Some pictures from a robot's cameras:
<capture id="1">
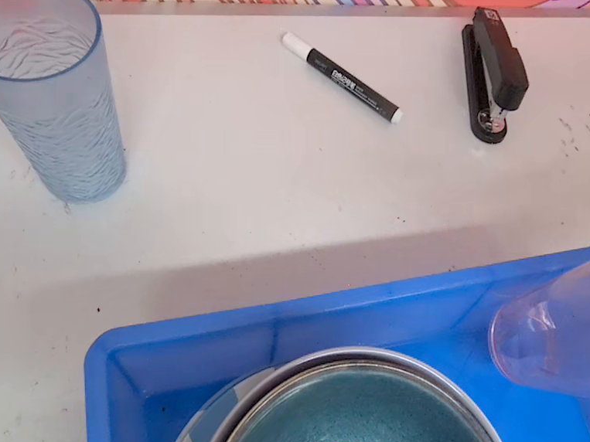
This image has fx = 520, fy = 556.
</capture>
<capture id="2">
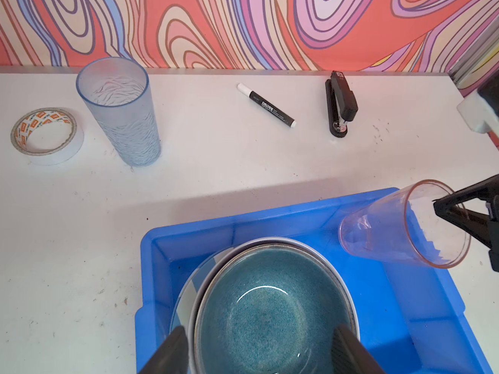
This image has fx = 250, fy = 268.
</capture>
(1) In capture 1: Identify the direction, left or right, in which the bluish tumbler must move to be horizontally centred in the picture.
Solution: right
